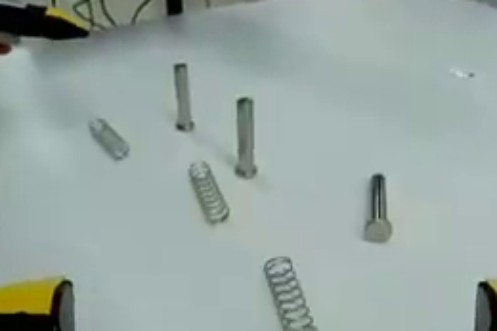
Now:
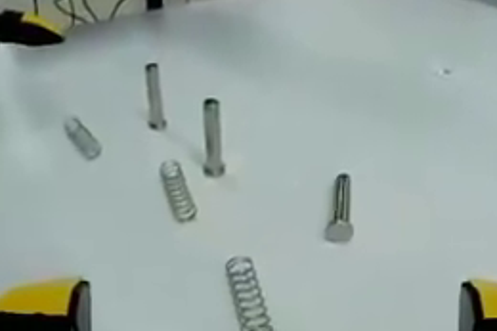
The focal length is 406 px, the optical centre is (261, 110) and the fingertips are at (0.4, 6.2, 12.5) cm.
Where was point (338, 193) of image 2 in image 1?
[375, 193]
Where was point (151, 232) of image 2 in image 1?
[181, 234]
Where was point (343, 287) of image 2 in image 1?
[383, 287]
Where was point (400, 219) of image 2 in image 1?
[434, 219]
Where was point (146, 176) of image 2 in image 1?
[175, 177]
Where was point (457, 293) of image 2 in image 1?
[475, 293]
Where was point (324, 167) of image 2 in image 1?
[354, 168]
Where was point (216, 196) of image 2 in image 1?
[249, 197]
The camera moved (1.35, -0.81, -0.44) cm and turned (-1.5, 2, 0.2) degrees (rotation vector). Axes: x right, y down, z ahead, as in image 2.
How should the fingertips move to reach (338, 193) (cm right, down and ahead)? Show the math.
In image 1: (375, 193)
Lens distortion: too large to triangulate
Estimated depth ≈ 27.4 cm
Right of the camera ≈ 5.4 cm
Down from the camera ≈ 5.8 cm
From the fingertips = (right, down, depth) - fingertips = (5.4, 5.8, 27.4) - (0.4, 6.2, 12.5) = (5.0, -0.4, 14.9) cm
Between the fingers? no
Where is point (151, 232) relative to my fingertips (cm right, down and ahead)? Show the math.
In image 1: (181, 234)
Lens distortion: too large to triangulate
Estimated depth ≈ 24.3 cm
Right of the camera ≈ -6.9 cm
Down from the camera ≈ 7.8 cm
From the fingertips = (right, down, depth) - fingertips = (-6.9, 7.8, 24.3) - (0.4, 6.2, 12.5) = (-7.3, 1.6, 11.8) cm
Between the fingers? no
